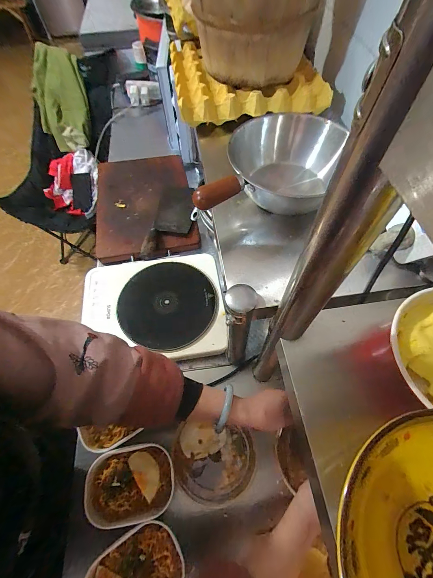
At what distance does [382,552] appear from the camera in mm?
197

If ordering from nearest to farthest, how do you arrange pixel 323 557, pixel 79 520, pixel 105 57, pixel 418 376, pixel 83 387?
pixel 418 376, pixel 83 387, pixel 323 557, pixel 79 520, pixel 105 57

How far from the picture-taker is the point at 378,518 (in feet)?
0.678

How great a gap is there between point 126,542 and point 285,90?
80.7 cm

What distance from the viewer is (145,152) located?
1159 mm

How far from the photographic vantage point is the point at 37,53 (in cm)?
118.7

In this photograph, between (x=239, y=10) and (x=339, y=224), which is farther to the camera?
(x=239, y=10)

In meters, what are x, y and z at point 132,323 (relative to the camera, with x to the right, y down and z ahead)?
(-0.181, 0.074, 0.561)

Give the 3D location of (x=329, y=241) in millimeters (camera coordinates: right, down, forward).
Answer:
(74, -31, 171)

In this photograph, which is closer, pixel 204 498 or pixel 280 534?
pixel 280 534

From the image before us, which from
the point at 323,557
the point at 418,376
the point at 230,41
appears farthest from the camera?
the point at 230,41

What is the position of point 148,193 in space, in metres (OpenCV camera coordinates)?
(-0.204, -0.289, 0.792)

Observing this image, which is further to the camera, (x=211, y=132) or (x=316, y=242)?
(x=211, y=132)

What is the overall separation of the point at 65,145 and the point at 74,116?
164mm

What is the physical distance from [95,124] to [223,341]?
1391mm

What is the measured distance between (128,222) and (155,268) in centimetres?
20.5

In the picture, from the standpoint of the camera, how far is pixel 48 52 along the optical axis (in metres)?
1.183

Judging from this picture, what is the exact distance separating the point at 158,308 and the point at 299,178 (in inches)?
14.75

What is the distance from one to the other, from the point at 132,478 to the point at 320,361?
372 millimetres

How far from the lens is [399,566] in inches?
7.87

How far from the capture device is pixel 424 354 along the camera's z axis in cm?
26.1

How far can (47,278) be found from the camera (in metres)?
1.517

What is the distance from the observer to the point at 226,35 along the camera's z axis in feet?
1.406
